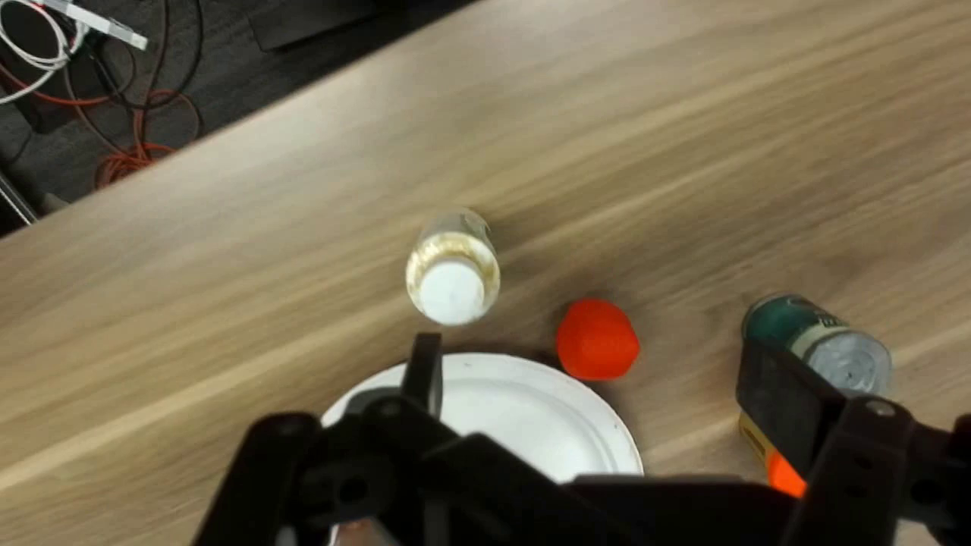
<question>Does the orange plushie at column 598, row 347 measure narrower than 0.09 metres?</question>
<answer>Yes</answer>
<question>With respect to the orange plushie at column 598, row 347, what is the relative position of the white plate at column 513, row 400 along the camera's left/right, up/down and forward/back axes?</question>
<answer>0.042 metres left, then 0.039 metres down, then 0.052 metres forward</answer>
